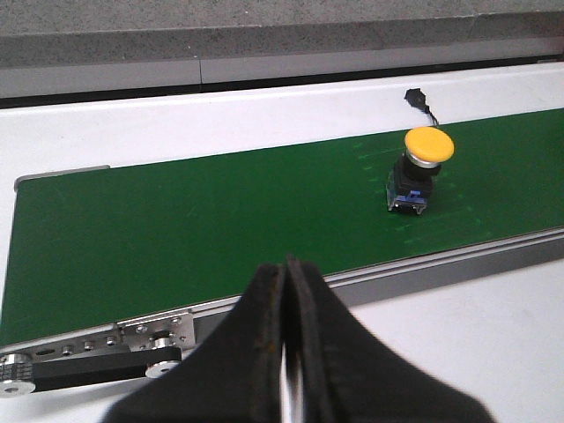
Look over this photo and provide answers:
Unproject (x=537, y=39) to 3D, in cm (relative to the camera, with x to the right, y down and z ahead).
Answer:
(38.0, -22.8, 65.1)

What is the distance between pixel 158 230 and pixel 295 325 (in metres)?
0.28

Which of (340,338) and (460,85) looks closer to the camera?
(340,338)

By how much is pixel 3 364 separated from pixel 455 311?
0.36 meters

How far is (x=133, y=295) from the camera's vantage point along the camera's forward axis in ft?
1.04

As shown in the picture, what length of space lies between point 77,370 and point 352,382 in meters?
0.29

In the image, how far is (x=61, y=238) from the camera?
0.34 m

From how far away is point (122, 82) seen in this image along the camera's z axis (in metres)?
0.55

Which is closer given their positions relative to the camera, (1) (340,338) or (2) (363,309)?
(1) (340,338)

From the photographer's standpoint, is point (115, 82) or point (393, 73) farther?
point (393, 73)

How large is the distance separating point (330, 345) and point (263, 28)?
502 millimetres

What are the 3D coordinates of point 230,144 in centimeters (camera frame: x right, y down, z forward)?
(-6.3, -5.7, 52.3)

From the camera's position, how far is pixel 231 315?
8.5cm

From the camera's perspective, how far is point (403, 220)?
38.0 centimetres

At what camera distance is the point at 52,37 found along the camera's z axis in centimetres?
47.2

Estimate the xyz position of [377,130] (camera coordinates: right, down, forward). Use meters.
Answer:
(0.123, -0.079, 0.561)

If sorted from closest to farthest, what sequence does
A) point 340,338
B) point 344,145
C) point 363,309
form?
point 340,338 < point 363,309 < point 344,145

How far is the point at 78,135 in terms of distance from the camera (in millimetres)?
510

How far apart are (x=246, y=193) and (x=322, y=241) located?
3.22 inches

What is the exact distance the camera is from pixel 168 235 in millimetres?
354

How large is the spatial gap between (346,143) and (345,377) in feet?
1.27

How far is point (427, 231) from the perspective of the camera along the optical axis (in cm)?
37.5

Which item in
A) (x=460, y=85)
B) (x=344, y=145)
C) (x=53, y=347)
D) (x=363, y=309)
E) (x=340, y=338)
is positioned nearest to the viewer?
(x=340, y=338)
